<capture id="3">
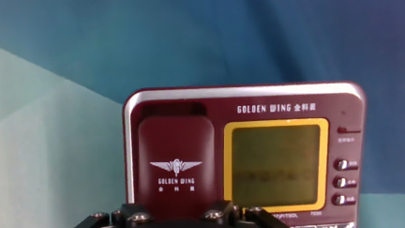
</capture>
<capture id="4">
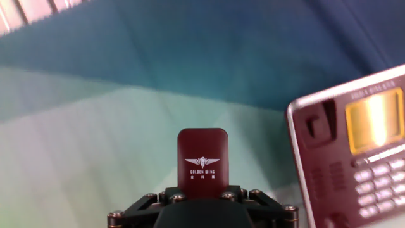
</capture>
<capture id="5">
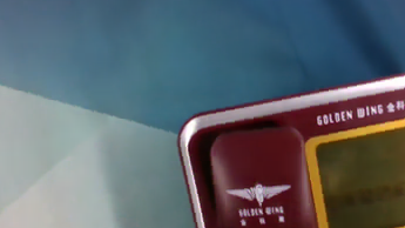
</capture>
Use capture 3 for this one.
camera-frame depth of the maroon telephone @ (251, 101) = 28.9 cm
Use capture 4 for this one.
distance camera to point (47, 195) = 39.4 cm
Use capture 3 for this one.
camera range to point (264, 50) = 36.1 cm
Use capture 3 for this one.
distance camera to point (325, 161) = 30.4 cm
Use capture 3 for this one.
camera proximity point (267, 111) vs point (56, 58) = point (267, 111)
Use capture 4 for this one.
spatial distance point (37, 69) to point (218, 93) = 25.3 cm
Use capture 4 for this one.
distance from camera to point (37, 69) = 39.8 cm
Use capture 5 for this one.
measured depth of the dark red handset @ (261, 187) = 26.9 cm
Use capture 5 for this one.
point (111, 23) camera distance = 35.6 cm
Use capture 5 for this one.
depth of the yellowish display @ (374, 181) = 27.6 cm
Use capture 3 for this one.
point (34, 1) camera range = 33.4 cm
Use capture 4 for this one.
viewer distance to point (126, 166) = 40.2 cm
